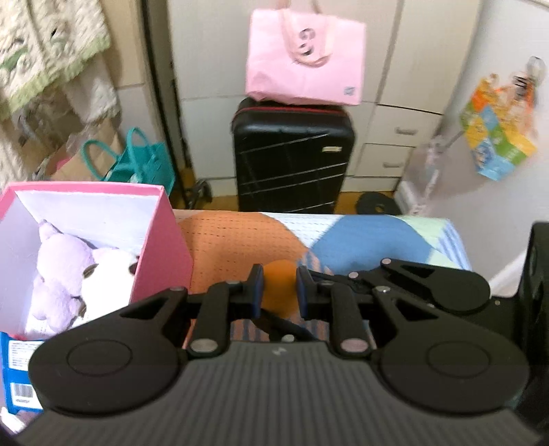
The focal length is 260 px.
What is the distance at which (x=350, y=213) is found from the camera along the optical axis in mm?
1174

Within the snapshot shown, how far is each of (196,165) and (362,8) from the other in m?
0.871

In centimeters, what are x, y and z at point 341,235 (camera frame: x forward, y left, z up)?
(28.4, -7.2, -2.7)

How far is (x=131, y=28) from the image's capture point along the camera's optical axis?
0.623 metres

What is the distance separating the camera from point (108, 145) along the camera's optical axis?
0.786 metres

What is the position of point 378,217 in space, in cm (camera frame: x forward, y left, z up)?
(30.9, -12.9, -0.7)

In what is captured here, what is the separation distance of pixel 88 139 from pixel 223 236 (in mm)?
824

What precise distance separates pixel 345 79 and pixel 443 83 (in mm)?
509

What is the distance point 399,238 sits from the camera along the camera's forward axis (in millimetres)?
286

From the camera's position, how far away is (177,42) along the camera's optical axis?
2.032 ft

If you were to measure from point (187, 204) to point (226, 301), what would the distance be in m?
0.893

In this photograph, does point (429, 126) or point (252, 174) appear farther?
point (429, 126)

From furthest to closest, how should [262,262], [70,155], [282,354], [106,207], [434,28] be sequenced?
[70,155] → [434,28] → [262,262] → [106,207] → [282,354]

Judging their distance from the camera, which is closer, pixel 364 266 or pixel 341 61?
pixel 364 266

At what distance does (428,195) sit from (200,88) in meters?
1.026

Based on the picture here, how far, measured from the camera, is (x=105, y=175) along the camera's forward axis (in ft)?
2.539

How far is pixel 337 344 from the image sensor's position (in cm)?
6.0

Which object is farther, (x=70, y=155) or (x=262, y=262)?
(x=70, y=155)

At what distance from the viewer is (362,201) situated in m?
1.197

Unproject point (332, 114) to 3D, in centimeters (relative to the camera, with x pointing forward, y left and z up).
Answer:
(70.7, -16.2, 28.8)

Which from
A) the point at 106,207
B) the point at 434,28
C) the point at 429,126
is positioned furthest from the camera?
the point at 429,126

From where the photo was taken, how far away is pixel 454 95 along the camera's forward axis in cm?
80.2

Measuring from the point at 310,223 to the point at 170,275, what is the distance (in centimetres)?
16.8
